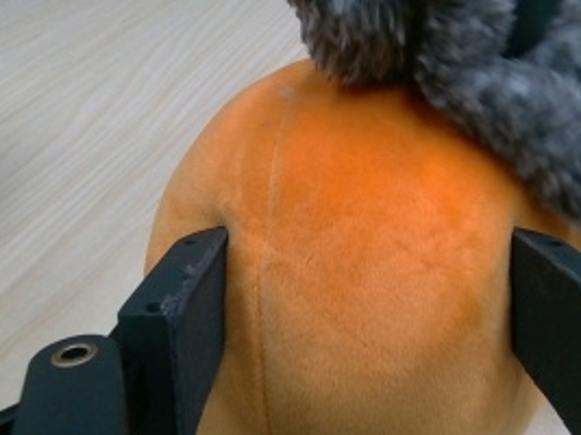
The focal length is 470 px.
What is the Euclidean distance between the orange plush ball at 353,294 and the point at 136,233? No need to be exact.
~17 cm
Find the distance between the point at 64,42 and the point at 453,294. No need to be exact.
~42 cm
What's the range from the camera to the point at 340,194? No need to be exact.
~8 cm
